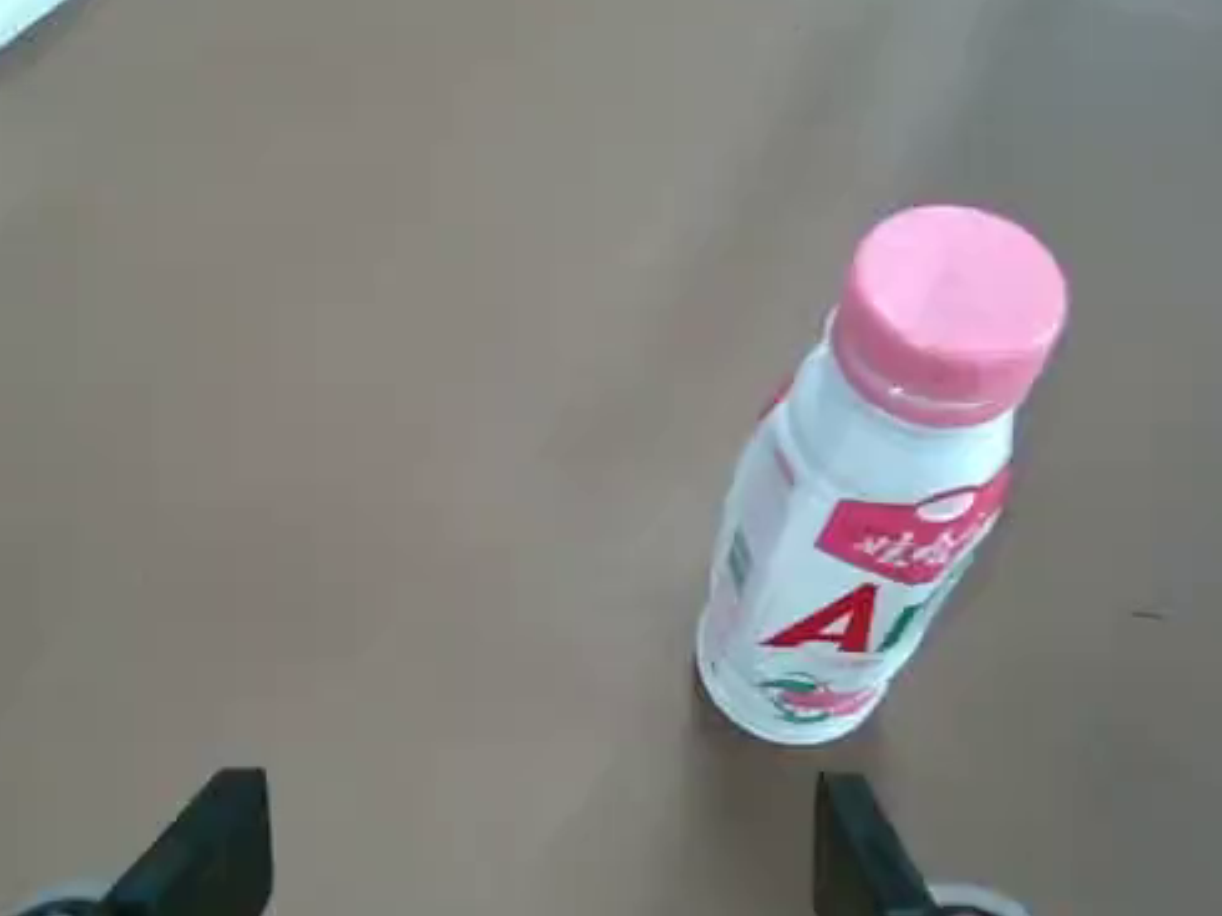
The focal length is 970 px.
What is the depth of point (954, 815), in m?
0.320
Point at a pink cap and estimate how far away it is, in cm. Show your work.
Location: (951, 307)
Edge pixels: (915, 422), (985, 212)
Span in pixels = √((985 - 915)² + (422 - 212)²) = 221 px
Real span ≈ 4.2 cm
Depth = focal length · real span / span in pixels = 970 · 4.2 / 221 = 18.4 cm
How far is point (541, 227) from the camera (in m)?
0.458
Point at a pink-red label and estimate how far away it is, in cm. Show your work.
Location: (907, 543)
Edge pixels: (826, 553), (990, 521)
Span in pixels = √((990 - 826)² + (553 - 521)²) = 167 px
Real span ≈ 3.7 cm
Depth = focal length · real span / span in pixels = 970 · 3.7 / 167 = 21.5 cm
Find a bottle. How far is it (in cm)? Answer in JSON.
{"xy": [874, 464], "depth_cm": 19.8}
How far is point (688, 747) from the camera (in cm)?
33.3
